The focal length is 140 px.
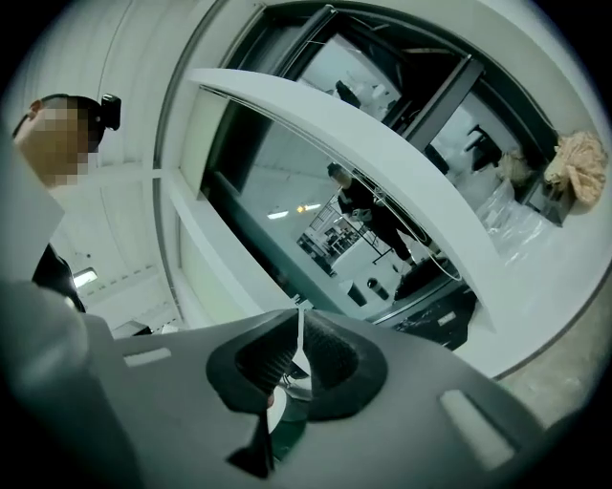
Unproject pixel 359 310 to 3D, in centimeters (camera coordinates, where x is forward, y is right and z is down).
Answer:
(105.9, 43.4, 57.7)

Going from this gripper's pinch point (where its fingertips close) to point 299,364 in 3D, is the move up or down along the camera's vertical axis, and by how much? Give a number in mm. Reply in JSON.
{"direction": "down", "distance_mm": 699}

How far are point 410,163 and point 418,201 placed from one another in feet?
0.254

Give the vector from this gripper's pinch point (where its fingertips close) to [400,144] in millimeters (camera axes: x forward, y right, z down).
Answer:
(121, 198, -246)

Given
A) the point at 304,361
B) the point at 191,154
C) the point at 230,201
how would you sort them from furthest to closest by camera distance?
the point at 230,201 > the point at 191,154 > the point at 304,361

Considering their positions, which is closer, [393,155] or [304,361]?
[393,155]

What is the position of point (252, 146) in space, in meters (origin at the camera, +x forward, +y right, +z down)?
(1.012, -0.429, -0.763)

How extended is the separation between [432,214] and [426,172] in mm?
86

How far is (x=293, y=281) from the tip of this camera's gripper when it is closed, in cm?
105.5

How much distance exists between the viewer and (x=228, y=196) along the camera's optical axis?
1209mm

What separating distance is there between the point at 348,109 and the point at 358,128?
0.054 m

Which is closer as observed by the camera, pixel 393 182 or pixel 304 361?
pixel 393 182

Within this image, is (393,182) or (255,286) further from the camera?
(255,286)

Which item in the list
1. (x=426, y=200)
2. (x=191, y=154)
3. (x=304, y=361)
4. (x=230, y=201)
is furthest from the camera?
(x=230, y=201)

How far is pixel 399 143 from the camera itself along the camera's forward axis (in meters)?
0.228

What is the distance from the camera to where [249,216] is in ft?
3.750

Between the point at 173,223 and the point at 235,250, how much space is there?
1266mm

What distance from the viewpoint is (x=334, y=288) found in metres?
1.089

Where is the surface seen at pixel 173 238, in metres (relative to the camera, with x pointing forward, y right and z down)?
(1.473, -1.708, -0.023)

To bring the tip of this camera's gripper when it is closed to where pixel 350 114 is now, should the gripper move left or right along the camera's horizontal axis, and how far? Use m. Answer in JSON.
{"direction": "right", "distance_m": 0.106}

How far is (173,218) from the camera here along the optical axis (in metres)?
1.295

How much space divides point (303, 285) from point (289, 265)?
185 mm

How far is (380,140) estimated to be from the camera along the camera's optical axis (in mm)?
244

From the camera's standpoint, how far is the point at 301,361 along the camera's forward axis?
686mm

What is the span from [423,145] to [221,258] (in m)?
1.081

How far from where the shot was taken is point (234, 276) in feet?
2.372

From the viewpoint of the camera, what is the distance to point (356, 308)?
41.74 inches
